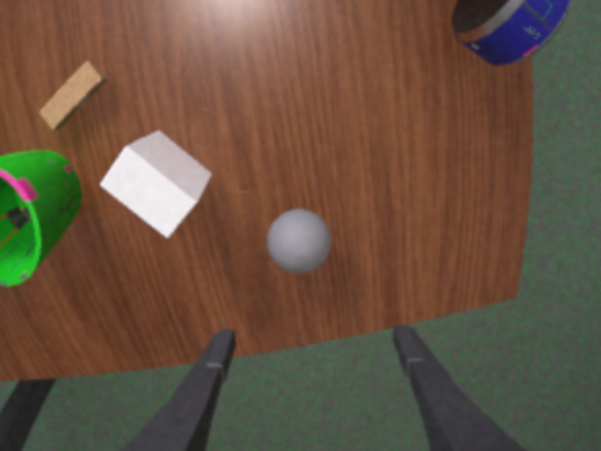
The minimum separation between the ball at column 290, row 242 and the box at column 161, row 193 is 0.051 meters.
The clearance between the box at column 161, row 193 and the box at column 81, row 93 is 0.051 meters.
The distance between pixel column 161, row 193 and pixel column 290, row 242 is 0.085 meters.
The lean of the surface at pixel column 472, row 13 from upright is 0°.
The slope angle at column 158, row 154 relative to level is 90°.
